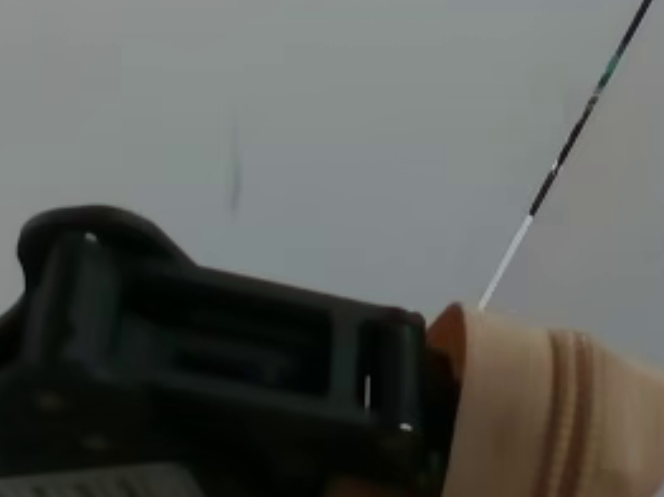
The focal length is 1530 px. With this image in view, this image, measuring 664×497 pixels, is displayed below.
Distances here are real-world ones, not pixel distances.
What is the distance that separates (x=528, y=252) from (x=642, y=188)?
0.082m

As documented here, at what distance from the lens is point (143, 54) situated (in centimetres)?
77.6

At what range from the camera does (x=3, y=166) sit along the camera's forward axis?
29.66 inches

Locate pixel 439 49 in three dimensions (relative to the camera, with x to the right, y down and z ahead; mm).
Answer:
(59, -110, 841)

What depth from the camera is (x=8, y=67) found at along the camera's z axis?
752 millimetres

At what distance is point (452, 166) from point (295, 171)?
9.3 cm

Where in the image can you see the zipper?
(553,465)

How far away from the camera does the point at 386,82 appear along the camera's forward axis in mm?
828

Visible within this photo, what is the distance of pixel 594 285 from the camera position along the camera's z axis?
81.4 centimetres

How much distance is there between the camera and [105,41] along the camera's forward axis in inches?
30.29

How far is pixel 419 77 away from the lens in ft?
2.744

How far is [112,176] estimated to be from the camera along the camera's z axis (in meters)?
0.774

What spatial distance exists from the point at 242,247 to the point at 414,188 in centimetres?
10.3

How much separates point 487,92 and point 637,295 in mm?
148

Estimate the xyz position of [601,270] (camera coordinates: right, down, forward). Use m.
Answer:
(0.145, 0.012, 0.816)
